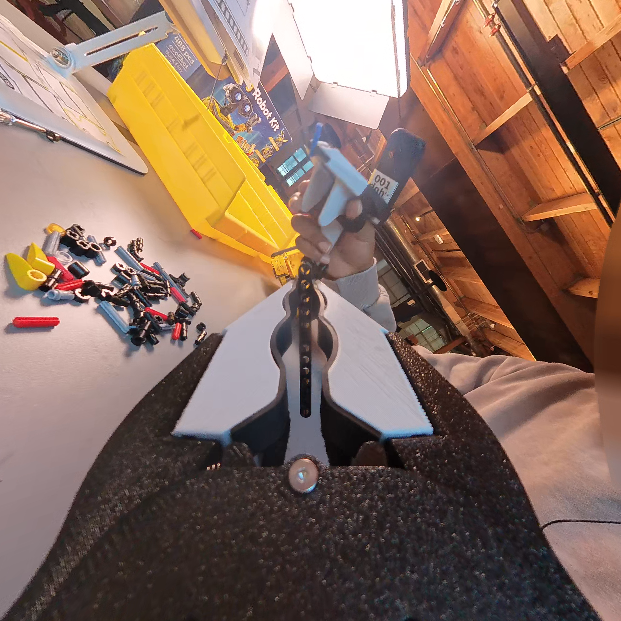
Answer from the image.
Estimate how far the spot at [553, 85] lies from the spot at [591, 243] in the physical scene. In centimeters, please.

208.3 cm or so.

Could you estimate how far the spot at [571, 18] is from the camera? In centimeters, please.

I'd say 204.1 cm.

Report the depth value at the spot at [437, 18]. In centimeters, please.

Close to 271.3 cm.

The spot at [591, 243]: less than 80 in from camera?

No

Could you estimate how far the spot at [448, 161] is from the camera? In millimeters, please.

Its depth is about 3684 mm.

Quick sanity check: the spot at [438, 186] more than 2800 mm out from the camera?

Yes

